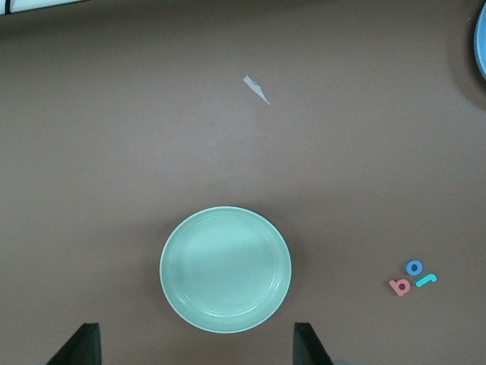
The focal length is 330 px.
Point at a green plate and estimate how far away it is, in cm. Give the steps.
Location: (226, 261)
Opposite edges: (160, 269), (290, 269)
Apparent size = 290 - 160 = 130 px
True size: about 19.7 cm
Distance from the camera = focal length * true size / apparent size = 330 * 19.7 / 130 = 50.0 cm
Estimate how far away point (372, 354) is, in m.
0.535
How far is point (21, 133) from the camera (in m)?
0.492
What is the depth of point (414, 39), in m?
0.478
